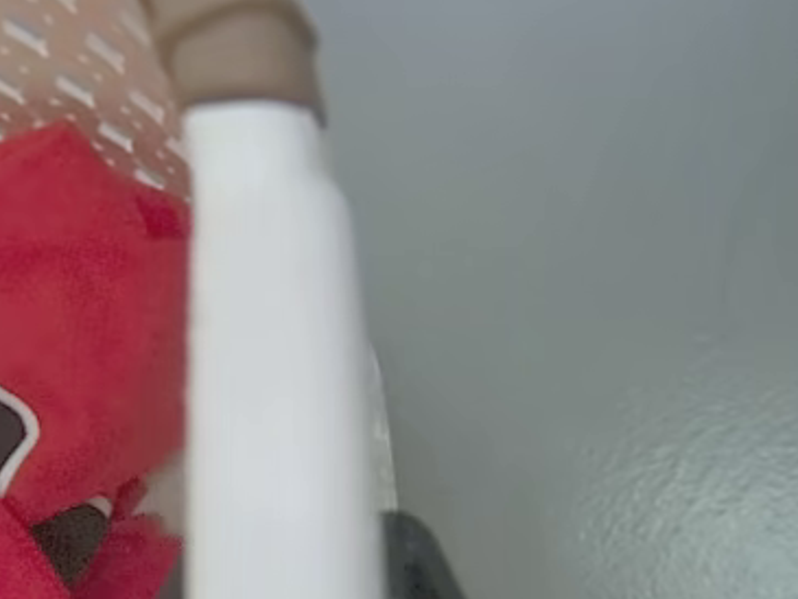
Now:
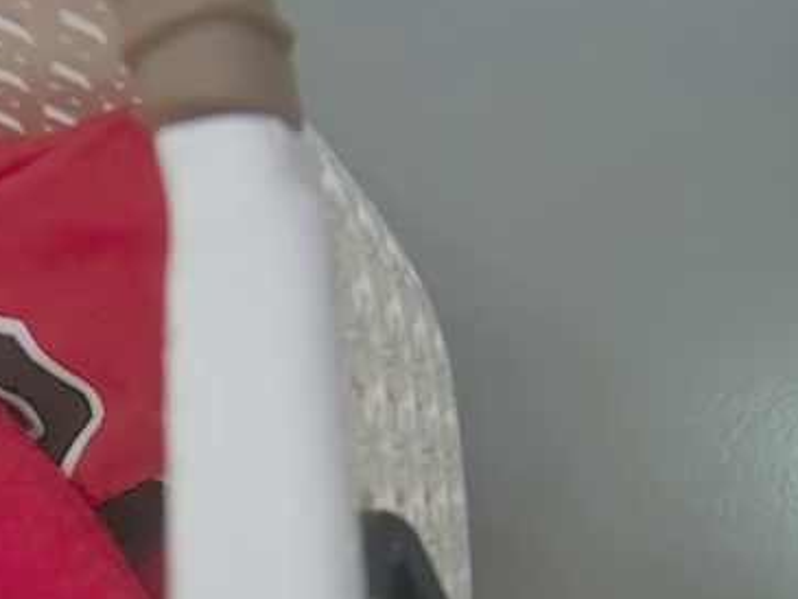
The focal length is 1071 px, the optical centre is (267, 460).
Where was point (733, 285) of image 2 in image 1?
[592, 322]
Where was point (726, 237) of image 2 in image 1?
[584, 273]
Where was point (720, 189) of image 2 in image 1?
[576, 225]
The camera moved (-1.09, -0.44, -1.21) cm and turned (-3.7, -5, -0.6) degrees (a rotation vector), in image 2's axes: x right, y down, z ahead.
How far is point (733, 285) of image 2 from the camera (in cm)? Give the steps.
Same point in image 1: (592, 322)
Lens distortion: small
Corrected for the turn = (592, 322) rotated by (3.7, 5, 0.6) degrees = (703, 250)
Disparity in y = 250 - 285 = -35 px
Pixels from centre = 250 - 460 = -210 px
Depth = (focal length * move down - pixels from centre * move ahead) / disparity = (1071 * (-0.44) - (-210) * (-1.21)) / (-35) = (-471.24 - 254.1) / (-35) = -725.34 / (-35) = 20.7 cm
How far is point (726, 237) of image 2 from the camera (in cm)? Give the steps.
Same point in image 1: (584, 273)
Lens distortion: small
Corrected for the turn = (584, 273) rotated by (3.7, 5, 0.6) degrees = (696, 198)
Disparity in y = 198 - 237 = -39 px
Pixels from centre = 198 - 460 = -262 px
Depth = (focal length * move down - pixels from centre * move ahead) / disparity = (1071 * (-0.44) - (-262) * (-1.21)) / (-39) = (-471.24 - 317.02) / (-39) = -788.26 / (-39) = 20.2 cm
